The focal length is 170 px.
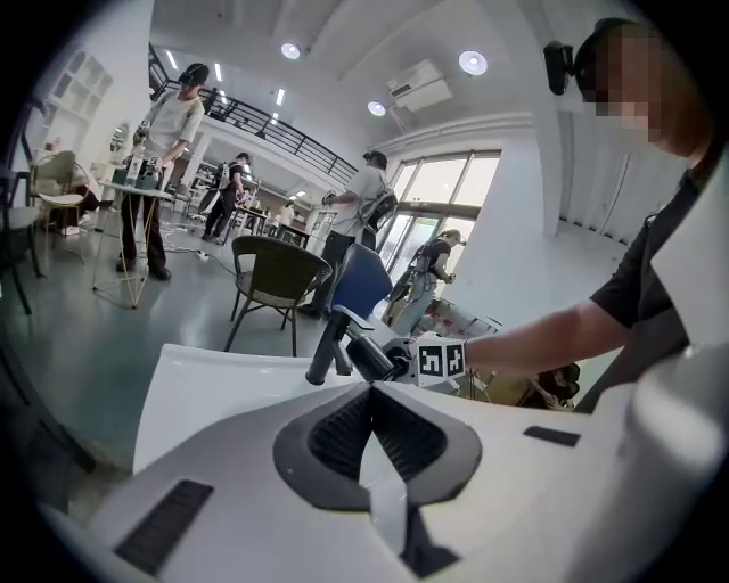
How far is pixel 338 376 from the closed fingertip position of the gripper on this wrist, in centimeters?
33.4

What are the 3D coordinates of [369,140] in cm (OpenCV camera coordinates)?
(10.2, -523.5, 478.7)

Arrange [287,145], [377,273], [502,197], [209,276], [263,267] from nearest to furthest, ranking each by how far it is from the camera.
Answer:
[263,267] < [377,273] < [209,276] < [502,197] < [287,145]

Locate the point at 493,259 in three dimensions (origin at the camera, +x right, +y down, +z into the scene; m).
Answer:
(1.947, -0.513, 2.266)

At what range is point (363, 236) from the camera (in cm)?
151.6

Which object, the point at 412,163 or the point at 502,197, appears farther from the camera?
the point at 412,163

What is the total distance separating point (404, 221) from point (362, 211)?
10.435ft

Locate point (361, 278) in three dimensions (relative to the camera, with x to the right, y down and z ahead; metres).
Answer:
(-0.029, -0.081, 0.992)

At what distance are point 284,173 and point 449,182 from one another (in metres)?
4.832

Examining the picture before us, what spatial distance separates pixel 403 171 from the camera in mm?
4741

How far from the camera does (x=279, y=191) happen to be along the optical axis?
17.715ft

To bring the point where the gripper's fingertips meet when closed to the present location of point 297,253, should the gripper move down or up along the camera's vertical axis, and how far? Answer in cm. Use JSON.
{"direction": "up", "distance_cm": 22.4}

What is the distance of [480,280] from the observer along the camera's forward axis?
236.6cm

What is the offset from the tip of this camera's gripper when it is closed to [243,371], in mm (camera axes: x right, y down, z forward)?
(-241, 97, 158)

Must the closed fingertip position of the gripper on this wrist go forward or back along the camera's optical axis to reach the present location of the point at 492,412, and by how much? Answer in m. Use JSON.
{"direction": "back", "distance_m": 0.051}

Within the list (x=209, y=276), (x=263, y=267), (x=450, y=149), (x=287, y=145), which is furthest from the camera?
(x=287, y=145)

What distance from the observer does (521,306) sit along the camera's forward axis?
73.55 inches

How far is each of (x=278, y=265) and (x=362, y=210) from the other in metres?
1.021

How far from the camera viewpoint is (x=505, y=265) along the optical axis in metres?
2.121

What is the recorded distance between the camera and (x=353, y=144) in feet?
15.418

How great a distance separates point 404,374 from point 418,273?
78.46 inches

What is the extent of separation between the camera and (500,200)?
7.451ft

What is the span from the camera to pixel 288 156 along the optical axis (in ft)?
13.238

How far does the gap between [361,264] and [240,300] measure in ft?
3.754

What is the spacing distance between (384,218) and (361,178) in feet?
1.404

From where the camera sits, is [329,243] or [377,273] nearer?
[377,273]

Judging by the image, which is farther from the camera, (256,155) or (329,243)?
(256,155)
